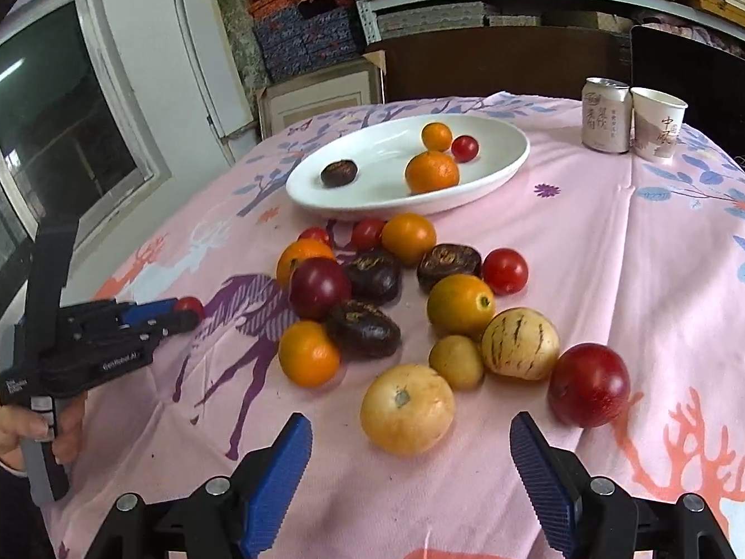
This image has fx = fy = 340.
Between the red tomato @ column 504, row 270 and the paper cup @ column 659, row 112, what's closest to the camera? red tomato
Tell me the distance between the camera and the drink can @ column 606, row 99. Use cm. Number only. 27.6
Width across the red tomato @ column 504, row 270, please. Use cm. Number only. 2.9
Looking at this photo, is the dark red fruit @ column 587, row 393 or the white plate @ column 380, row 149 farther from where the picture was taken? white plate
